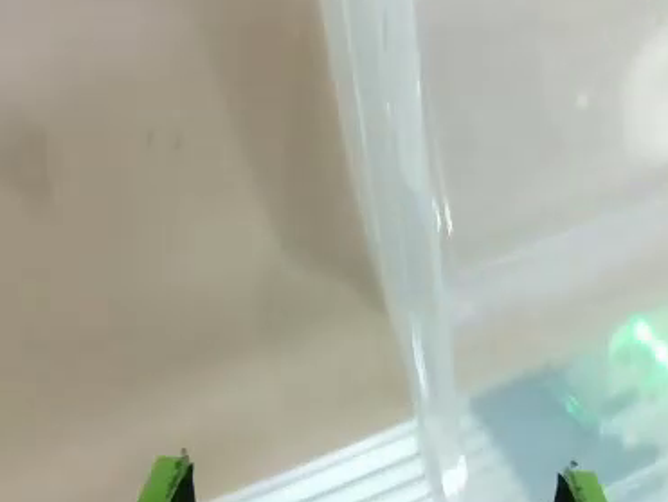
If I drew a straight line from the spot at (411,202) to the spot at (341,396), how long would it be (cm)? Roughly 8.6 cm in a straight line.
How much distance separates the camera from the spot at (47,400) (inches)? About 8.5 in.
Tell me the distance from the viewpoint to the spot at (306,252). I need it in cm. Depth: 22.4 cm.
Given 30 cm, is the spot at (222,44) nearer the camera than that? yes
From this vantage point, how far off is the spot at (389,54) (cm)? The depth is 20.0 cm.
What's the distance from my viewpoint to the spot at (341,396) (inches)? About 10.2 in from the camera.
